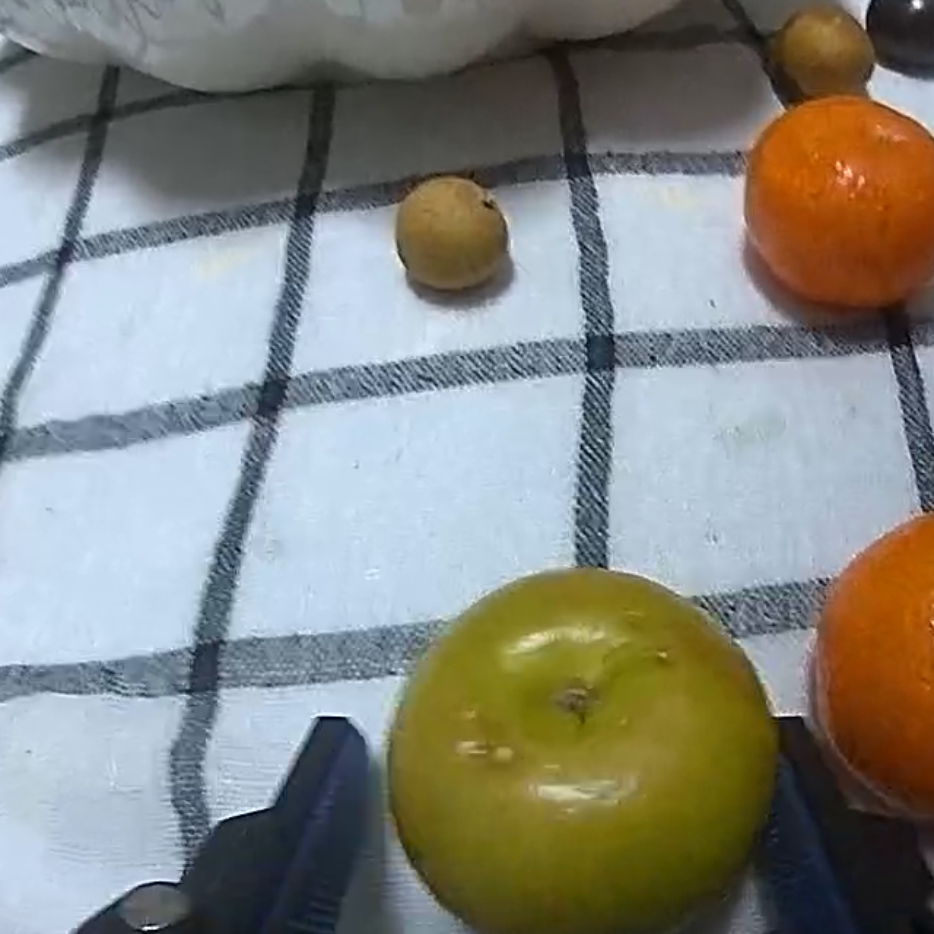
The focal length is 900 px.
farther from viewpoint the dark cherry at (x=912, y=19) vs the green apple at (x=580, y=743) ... the dark cherry
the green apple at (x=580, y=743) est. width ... 2 in
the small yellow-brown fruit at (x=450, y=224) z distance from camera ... 6 in
